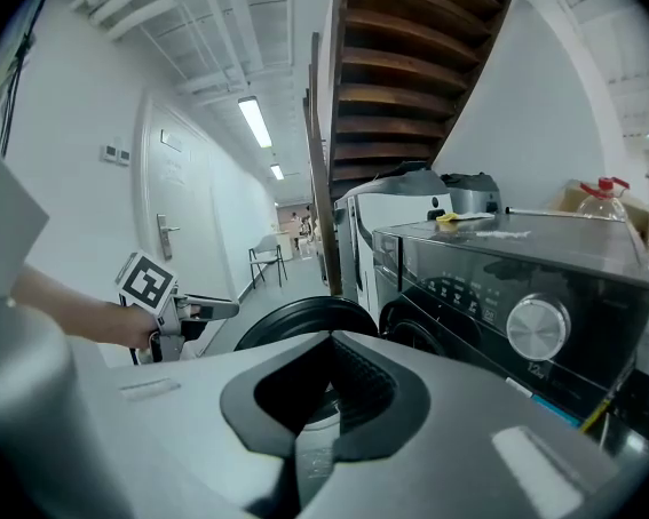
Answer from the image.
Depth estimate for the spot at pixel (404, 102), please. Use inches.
37.8 in
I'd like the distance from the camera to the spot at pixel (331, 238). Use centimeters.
184.4 cm
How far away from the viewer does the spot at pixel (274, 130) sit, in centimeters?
237.3 cm
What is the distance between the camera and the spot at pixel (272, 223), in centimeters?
433.6 cm
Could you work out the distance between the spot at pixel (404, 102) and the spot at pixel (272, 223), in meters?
3.909 m
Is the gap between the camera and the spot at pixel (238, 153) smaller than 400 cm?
Yes
